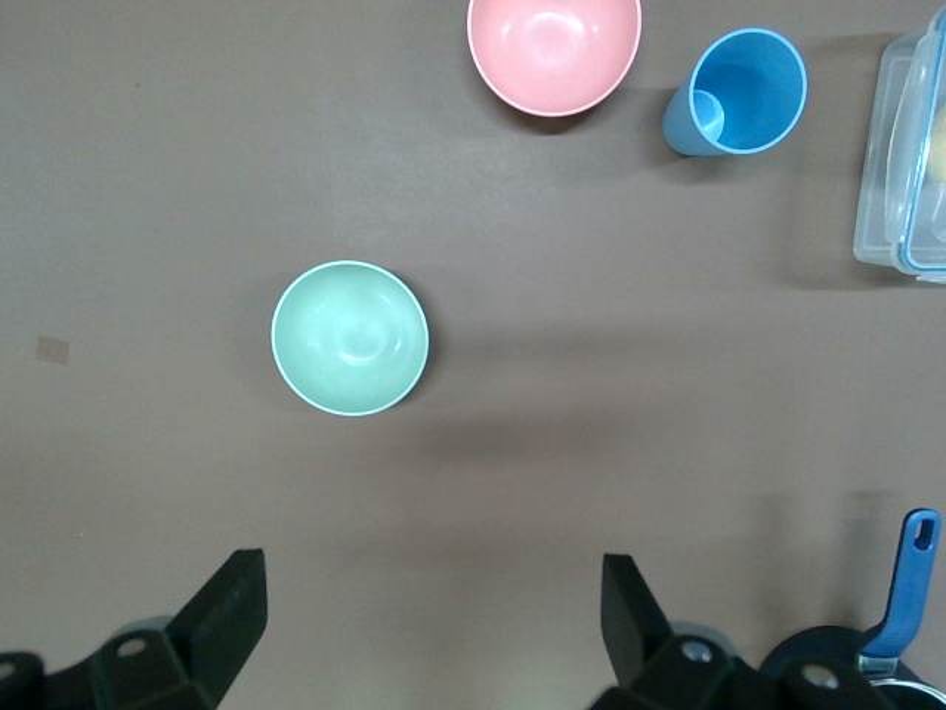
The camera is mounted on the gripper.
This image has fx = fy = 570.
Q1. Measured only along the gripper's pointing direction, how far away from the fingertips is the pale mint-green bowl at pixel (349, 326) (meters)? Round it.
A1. 0.38 meters from the fingertips.

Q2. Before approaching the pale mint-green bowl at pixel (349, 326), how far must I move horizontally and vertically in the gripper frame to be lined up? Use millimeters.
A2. To center the pale mint-green bowl at pixel (349, 326) on the tool axis, the gripper moves 105 millimeters left and 45 millimeters up.

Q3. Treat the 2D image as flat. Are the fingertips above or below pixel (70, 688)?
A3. The fingertips appear above pixel (70, 688) in the 2D image.

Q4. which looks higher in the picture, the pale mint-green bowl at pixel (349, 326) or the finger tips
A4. The pale mint-green bowl at pixel (349, 326) is higher in the picture.

